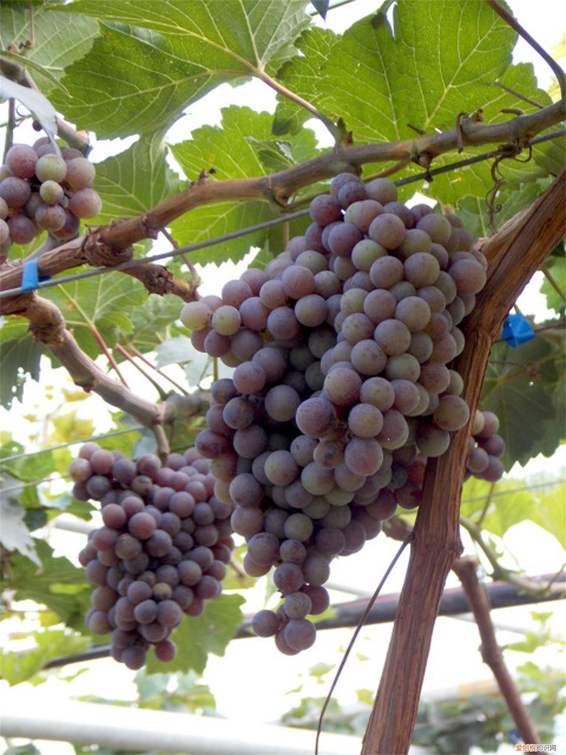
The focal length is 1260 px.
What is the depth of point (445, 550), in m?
0.586
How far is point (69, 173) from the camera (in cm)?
67.5
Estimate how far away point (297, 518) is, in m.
0.569
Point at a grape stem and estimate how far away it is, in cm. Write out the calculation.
Location: (492, 647)
Endpoints: (461, 558), (529, 743)
Apparent span = sqrt((529 - 461)^2 + (743 - 558)^2) = 197 px
True span: about 14.6 cm
Depth = focal length * true span / apparent span = 1260 * 14.6 / 197 = 93.4 cm
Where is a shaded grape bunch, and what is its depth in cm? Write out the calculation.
Location: (335, 385)
Endpoints: (259, 634), (391, 185)
Apparent span = sqrt((391 - 259)^2 + (634 - 185)^2) = 468 px
True span: about 21.3 cm
Depth = focal length * true span / apparent span = 1260 * 21.3 / 468 = 57.3 cm
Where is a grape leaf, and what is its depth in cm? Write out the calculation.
Location: (230, 163)
Endpoints: (203, 262), (254, 111)
Apparent span = sqrt((254 - 203)^2 + (262 - 111)^2) = 159 px
True span: about 10.0 cm
Depth = focal length * true span / apparent span = 1260 * 10.0 / 159 = 79.2 cm
